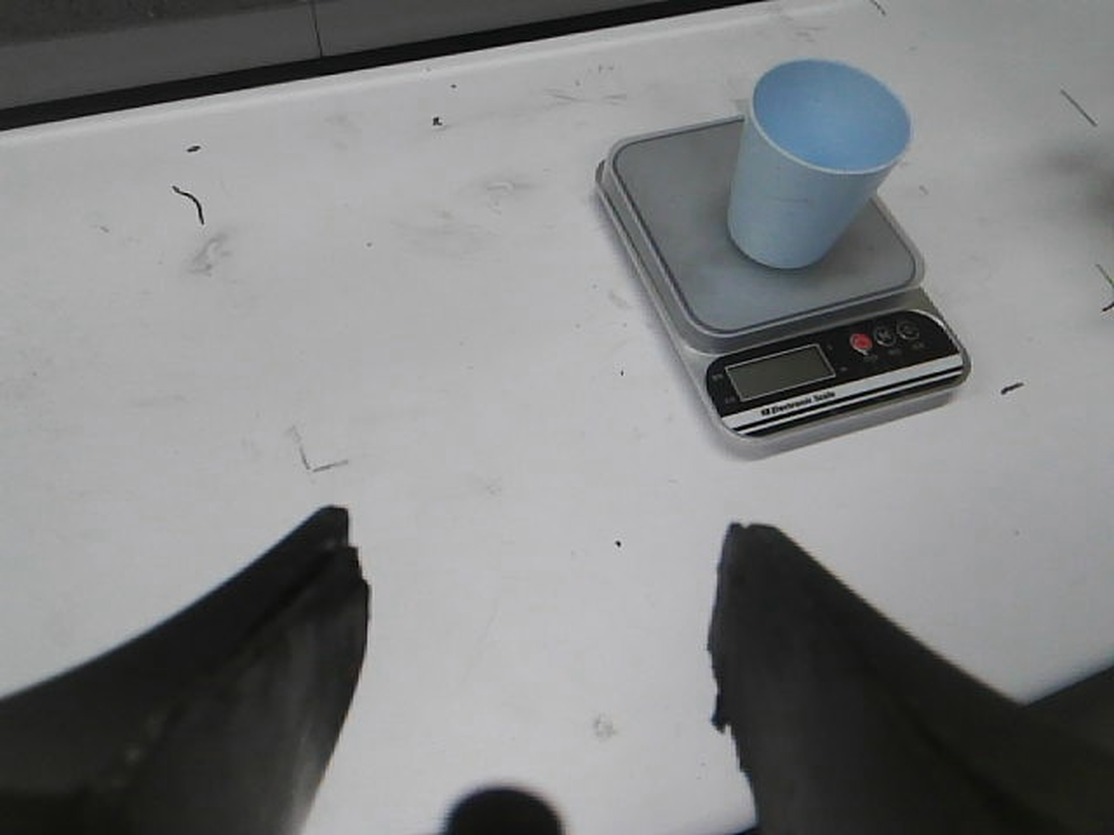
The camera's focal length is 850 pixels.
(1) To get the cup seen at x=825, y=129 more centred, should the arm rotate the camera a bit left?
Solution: No
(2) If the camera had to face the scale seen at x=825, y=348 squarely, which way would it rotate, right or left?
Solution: Right
